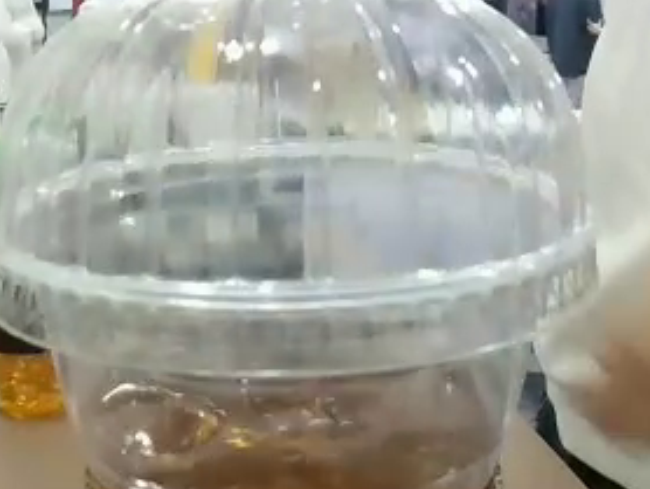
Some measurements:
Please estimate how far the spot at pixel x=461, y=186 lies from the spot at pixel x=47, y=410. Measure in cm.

46.9 cm

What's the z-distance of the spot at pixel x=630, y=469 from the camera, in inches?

18.6 in

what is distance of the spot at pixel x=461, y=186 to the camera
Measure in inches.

3.6 in

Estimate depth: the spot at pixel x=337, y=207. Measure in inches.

3.4 in

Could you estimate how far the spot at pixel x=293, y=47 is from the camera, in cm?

9.2 cm

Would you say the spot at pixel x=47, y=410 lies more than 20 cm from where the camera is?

yes

